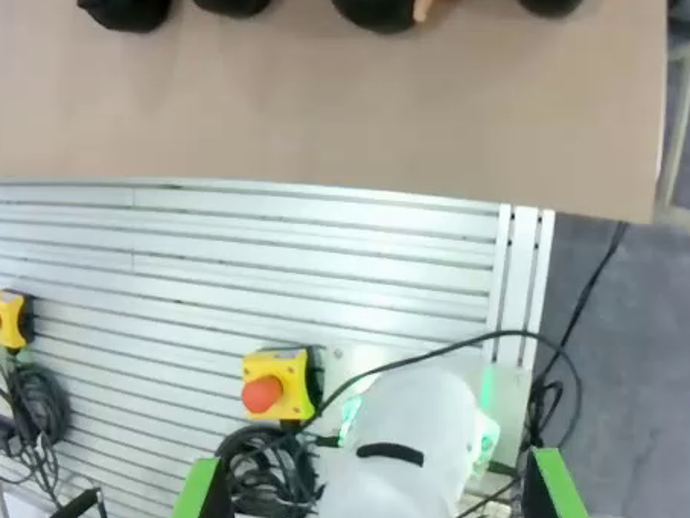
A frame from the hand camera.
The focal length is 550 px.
The point at <349, 239> is how far from the camera (cm)?

64.2cm

If I'm looking through this camera, how far away is the point at <497, 502> (cm)?

59.3cm

Does the point at <428, 23> appear closer to the camera than the point at <34, 351> in this picture?

yes

Checking: how far is the point at <386, 506> from my camera right now (cm)?

36.6cm

Compared to the point at <448, 15>, how much farther from the lens is the point at <600, 433> (cm)?

88.3cm

What is the Euclidean distance between the point at <428, 23> and the point at <448, 15> (cm)?

1.9cm

How far is the point at <600, 433> to the point at <497, 502> (cm)?

91.2cm

